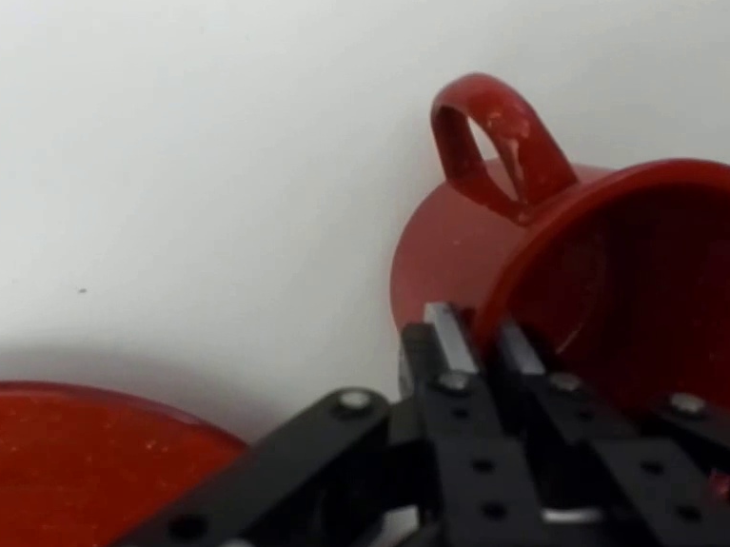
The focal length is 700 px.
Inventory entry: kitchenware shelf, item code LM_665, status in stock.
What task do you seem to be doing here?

Gripping a mug by its rim

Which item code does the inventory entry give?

The item code given is LM_665.

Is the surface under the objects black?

No, the surface is white.

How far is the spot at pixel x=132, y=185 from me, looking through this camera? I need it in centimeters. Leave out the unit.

22.4

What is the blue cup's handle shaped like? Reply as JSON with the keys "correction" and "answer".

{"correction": "The cup is red, not blue.", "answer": "a loop"}

